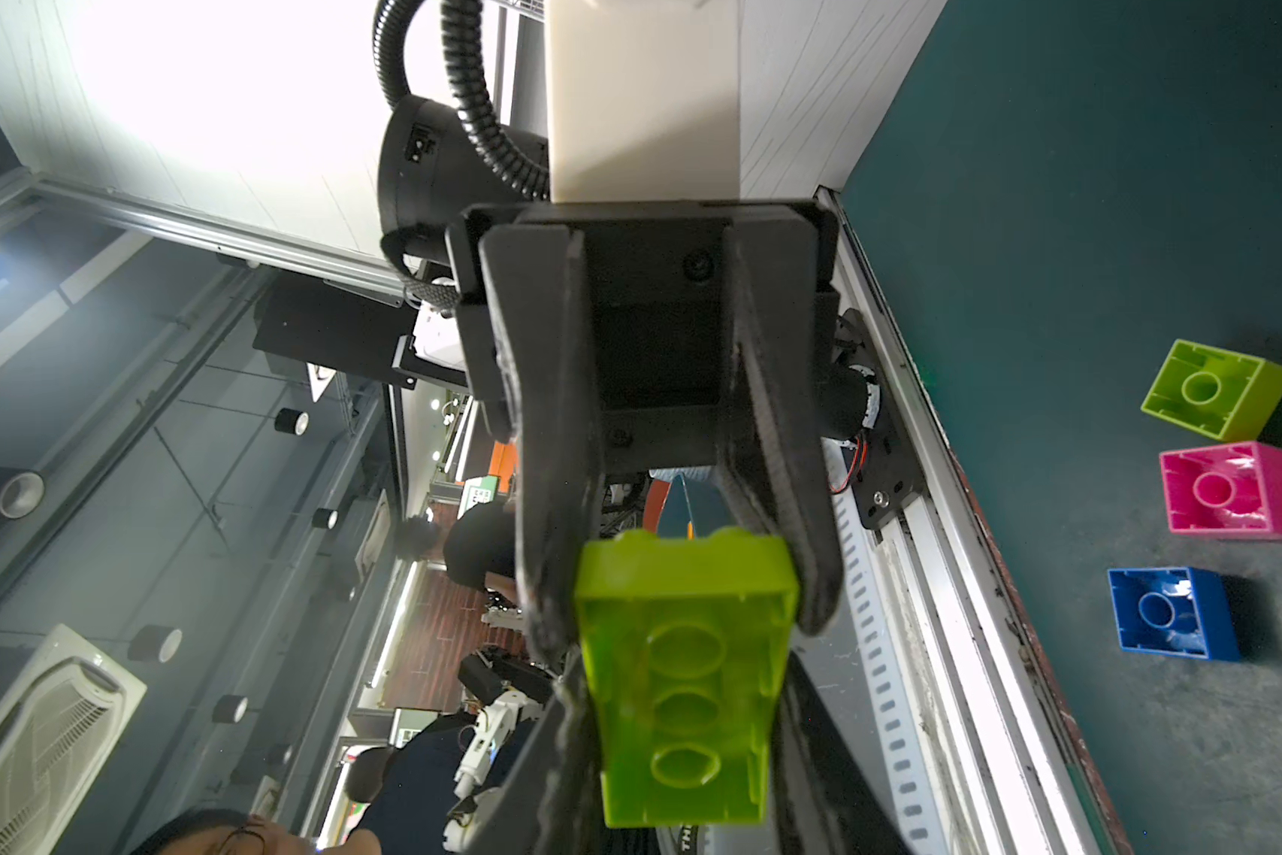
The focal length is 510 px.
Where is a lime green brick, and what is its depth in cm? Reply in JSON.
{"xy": [697, 768], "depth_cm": 8.3}
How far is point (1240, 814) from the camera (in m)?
0.188
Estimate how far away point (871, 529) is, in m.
0.401
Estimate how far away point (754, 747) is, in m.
0.081
